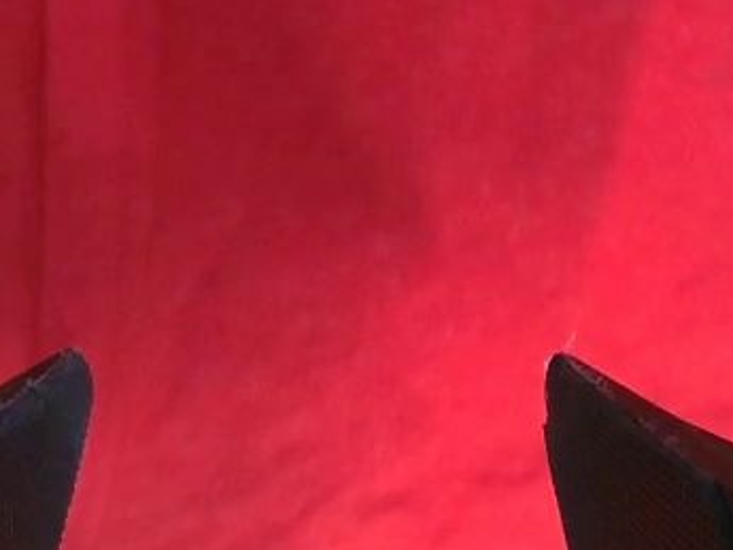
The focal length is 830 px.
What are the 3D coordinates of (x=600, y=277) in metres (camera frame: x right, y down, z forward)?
(0.054, 0.000, 0.195)

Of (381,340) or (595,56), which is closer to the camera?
(595,56)

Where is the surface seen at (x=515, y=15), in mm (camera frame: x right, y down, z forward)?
(27, -48, 153)

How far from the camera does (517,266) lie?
18.5 cm

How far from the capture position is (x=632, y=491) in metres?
0.11

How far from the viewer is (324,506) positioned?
206 millimetres

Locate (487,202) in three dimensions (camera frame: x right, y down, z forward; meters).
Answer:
(0.025, -0.015, 0.173)

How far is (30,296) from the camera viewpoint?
0.496 feet

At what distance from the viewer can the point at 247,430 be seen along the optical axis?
7.29 inches

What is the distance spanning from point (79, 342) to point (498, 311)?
0.299 ft

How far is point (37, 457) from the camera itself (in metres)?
0.12

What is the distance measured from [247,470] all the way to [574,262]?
89mm

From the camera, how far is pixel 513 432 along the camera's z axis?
0.21 metres

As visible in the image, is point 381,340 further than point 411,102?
Yes

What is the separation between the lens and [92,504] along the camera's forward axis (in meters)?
0.18

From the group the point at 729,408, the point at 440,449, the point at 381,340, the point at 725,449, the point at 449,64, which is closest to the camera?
the point at 725,449

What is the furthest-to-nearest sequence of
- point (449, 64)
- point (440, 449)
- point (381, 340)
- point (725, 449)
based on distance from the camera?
point (440, 449)
point (381, 340)
point (449, 64)
point (725, 449)

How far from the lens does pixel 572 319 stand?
199 mm

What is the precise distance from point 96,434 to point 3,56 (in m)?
0.08

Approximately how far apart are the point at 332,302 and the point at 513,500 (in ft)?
0.30

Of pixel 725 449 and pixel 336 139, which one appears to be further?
pixel 336 139
